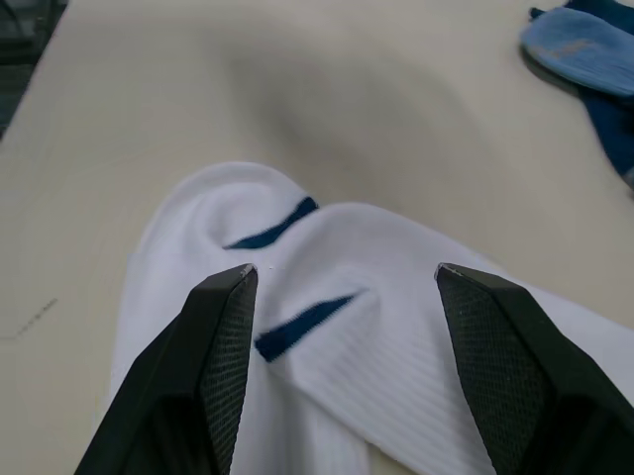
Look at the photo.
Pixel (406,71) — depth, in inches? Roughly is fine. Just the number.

9

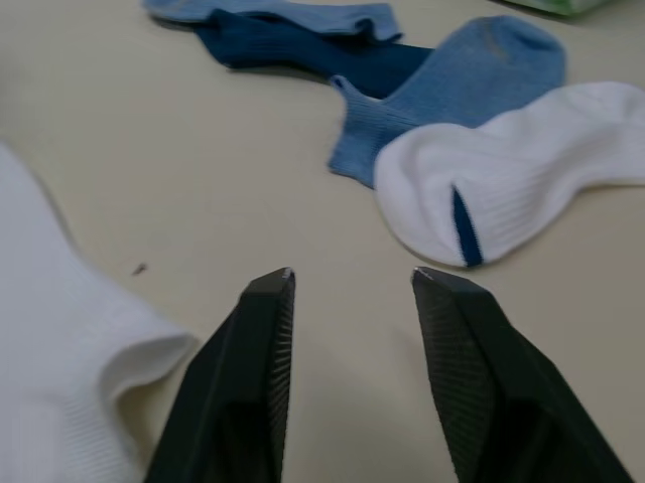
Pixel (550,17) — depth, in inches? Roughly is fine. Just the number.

13

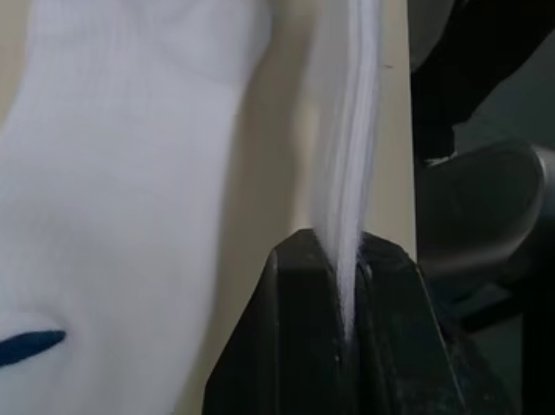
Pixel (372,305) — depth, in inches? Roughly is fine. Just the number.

3

